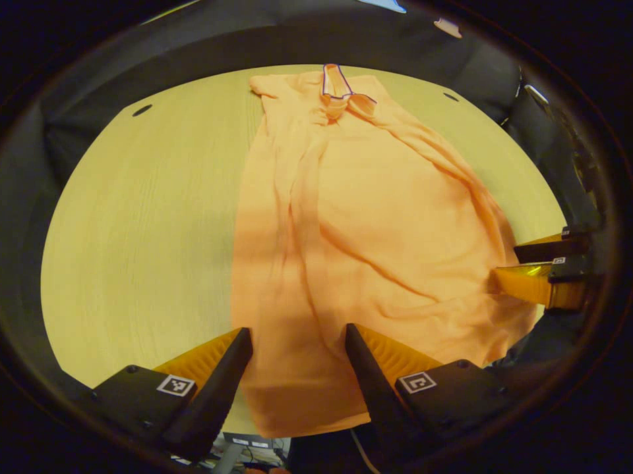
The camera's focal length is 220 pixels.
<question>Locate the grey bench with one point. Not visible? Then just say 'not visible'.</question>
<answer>not visible</answer>
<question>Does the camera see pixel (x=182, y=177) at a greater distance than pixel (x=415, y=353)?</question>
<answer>Yes.</answer>
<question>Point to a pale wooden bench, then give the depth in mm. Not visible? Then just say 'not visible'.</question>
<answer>(x=138, y=217), 169 millimeters</answer>
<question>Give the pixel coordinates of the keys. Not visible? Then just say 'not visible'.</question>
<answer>not visible</answer>
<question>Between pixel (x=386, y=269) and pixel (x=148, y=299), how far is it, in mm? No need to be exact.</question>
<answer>207 millimeters.</answer>
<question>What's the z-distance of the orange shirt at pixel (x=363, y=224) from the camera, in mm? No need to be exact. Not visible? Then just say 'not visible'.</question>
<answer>176 millimeters.</answer>
